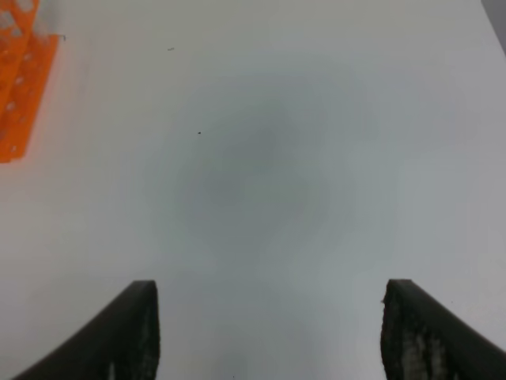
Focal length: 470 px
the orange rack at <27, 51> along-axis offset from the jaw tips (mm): 385
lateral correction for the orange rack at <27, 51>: left
